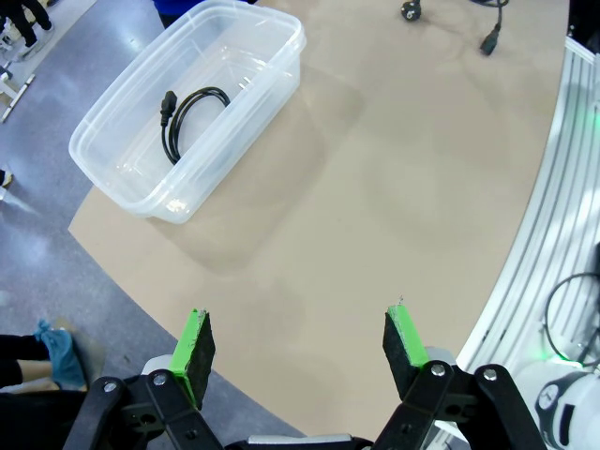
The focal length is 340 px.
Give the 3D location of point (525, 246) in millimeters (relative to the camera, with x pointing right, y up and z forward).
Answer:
(412, -27, 524)

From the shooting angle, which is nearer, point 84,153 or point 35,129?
point 84,153

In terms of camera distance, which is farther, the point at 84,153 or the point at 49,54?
the point at 49,54

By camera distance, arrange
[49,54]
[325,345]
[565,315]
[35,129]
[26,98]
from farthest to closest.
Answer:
[49,54] → [26,98] → [35,129] → [565,315] → [325,345]

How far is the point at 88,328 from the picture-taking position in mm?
1397

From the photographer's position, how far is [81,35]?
2.186 metres

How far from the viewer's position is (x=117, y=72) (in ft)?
6.185

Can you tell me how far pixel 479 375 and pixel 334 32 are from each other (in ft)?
1.933

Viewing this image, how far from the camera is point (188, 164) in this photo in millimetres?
355

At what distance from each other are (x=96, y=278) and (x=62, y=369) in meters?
0.488

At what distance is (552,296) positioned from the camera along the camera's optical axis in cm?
48.8

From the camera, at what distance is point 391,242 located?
414mm

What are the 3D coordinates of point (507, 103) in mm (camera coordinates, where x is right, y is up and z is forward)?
(333, 204, 445)

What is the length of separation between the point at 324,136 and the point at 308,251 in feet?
0.547

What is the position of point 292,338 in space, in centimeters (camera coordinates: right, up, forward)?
(-0.7, -13.0, 39.8)

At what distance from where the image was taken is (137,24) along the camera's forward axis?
80.02 inches

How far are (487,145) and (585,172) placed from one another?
0.363 meters

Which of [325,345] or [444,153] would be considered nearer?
[325,345]

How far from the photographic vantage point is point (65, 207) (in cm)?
163.1

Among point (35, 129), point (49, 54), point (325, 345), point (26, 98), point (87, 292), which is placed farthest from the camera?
point (49, 54)

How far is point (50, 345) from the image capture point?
1.209m

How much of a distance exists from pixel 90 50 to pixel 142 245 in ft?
8.508

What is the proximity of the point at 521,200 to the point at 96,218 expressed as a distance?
64.7 centimetres
